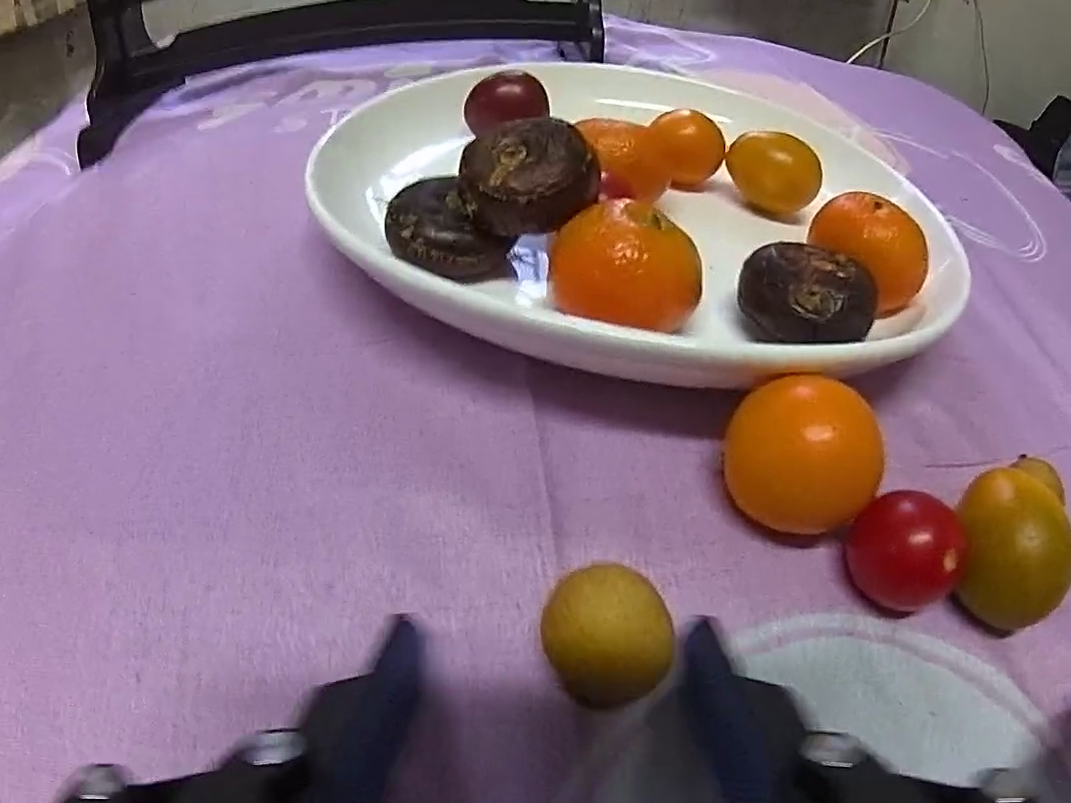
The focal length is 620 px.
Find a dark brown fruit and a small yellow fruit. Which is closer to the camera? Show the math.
Dark brown fruit: pixel (801, 292), depth ≈ 15.7 cm
Small yellow fruit: pixel (607, 632), depth ≈ 11.0 cm
Compare the depths: 11.0 < 15.7
Closer to the camera: small yellow fruit
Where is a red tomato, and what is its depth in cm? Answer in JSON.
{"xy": [908, 546], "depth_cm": 12.2}
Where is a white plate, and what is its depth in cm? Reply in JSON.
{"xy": [407, 134], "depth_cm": 23.8}
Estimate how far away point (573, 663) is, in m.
0.111
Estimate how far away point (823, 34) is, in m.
0.812
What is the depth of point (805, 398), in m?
0.130
